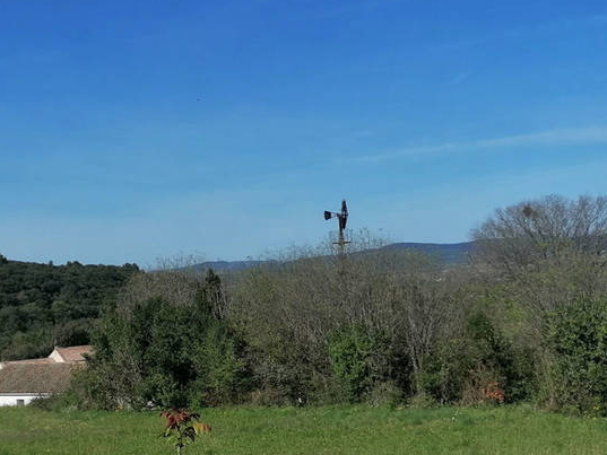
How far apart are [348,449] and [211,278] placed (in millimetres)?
10839

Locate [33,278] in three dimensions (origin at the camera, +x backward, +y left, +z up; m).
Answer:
(-54.34, 18.43, -3.48)

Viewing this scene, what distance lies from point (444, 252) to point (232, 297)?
22.0 feet

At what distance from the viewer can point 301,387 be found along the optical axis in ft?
63.8

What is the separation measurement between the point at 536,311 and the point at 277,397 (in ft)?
20.7

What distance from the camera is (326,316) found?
19.6 meters

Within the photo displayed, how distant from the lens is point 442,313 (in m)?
18.7

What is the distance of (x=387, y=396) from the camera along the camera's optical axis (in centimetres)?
1812

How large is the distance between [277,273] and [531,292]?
667 cm

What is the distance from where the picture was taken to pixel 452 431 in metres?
14.3

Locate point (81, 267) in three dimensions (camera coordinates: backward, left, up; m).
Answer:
(-58.97, 16.34, -2.94)

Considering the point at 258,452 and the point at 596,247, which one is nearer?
the point at 258,452

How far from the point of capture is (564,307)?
52.3 ft

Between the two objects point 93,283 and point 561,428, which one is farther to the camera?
point 93,283

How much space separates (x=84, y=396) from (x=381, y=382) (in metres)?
7.73

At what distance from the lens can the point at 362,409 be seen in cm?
1743

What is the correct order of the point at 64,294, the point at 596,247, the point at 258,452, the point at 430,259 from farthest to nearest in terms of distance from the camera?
the point at 64,294 → the point at 596,247 → the point at 430,259 → the point at 258,452

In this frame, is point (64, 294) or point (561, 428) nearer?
point (561, 428)

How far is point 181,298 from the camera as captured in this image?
87.3 feet

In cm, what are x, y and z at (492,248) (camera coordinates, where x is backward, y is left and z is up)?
(-3594, -818, -100)

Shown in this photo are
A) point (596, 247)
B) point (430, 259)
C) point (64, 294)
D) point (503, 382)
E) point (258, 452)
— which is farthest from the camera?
point (64, 294)

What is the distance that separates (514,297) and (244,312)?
6.70 m

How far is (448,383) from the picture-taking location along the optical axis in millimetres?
17975
